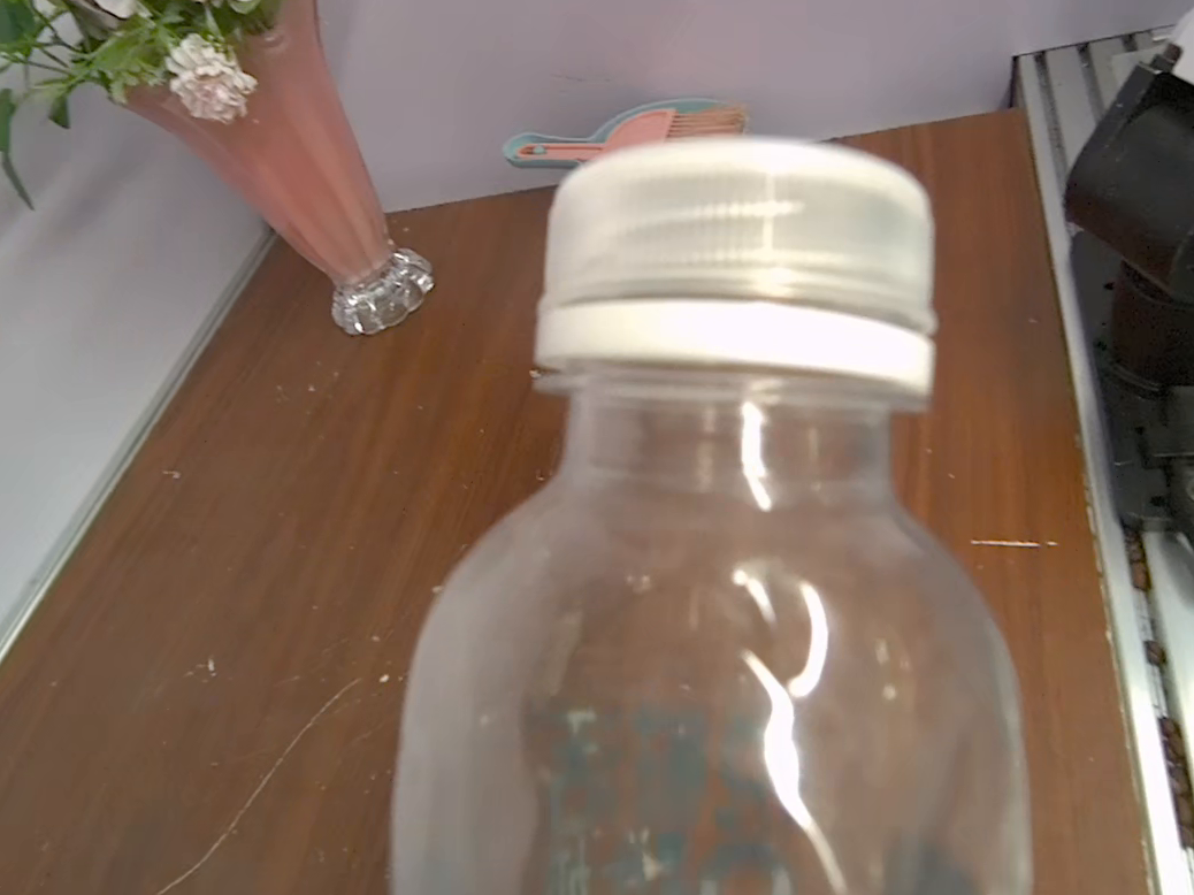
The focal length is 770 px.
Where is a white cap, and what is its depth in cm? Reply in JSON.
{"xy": [727, 251], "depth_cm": 6.1}
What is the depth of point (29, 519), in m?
0.590
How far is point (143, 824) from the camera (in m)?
0.437
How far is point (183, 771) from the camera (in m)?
0.450
